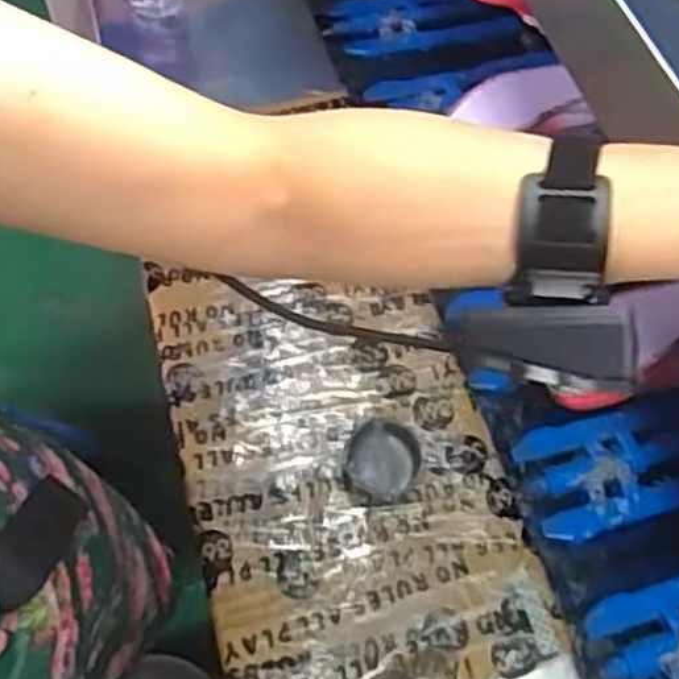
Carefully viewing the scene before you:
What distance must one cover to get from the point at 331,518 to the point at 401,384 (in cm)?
12.4

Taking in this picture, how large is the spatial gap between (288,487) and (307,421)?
56 millimetres

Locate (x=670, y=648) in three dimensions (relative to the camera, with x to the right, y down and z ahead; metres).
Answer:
(0.246, 0.225, 0.709)

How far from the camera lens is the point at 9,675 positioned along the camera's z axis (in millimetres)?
425

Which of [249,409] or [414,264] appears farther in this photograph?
[249,409]

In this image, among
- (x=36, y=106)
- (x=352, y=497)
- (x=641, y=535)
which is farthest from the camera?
(x=641, y=535)

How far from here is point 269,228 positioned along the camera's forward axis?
1.255 ft

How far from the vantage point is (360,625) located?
26.85 inches

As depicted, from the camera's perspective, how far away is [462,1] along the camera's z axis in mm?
1009

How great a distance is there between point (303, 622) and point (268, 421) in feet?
0.505

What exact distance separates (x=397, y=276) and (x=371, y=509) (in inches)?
14.17

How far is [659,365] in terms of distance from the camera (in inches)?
30.72

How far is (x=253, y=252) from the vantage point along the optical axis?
1.292 ft

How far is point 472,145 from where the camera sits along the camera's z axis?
1.245 feet

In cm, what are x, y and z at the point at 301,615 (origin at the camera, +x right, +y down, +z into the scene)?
(-2.6, 19.2, 68.4)

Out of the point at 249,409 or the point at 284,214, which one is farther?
the point at 249,409

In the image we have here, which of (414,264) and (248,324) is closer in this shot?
(414,264)

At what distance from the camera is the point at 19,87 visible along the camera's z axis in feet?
0.904

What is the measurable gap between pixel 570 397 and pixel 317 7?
540 mm

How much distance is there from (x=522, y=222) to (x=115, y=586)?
43.0cm

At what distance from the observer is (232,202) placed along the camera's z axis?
362mm

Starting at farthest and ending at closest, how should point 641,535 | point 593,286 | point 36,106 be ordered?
point 641,535
point 593,286
point 36,106

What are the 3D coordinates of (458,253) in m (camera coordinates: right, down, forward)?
(0.050, -0.036, 0.377)
